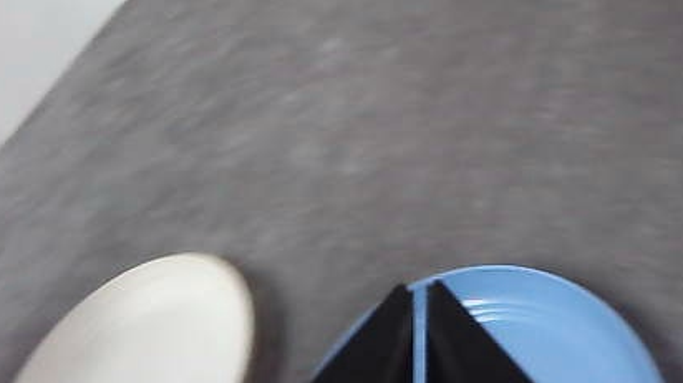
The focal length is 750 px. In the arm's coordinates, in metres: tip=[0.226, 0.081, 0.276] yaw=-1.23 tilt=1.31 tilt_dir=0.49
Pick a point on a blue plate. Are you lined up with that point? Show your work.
Blue plate: at (571, 342)
Where the gripper would land if it went straight down: below the picture
Offset right in the picture ≈ -0.033 m
Offset up in the picture ≈ 0.159 m
Picture right, in the arm's axes = (cos(yaw), sin(yaw)) = (cos(-1.23), sin(-1.23)) = (0.334, -0.942)
Picture up, in the arm's axes = (-sin(yaw), cos(yaw)) = (0.942, 0.334)
Move = offset right · picture right + offset up · picture up = -0.033 · (0.334, -0.942) + 0.159 · (0.942, 0.334) = (0.139, 0.084) m
Target = tip + move = (0.226, 0.081) + (0.139, 0.084) = (0.365, 0.165) m
Distance to move = √(0.139² + 0.084²) = 0.162 m
Lined up (within 0.02 m)? 0.162 ≥ 0.02, so no
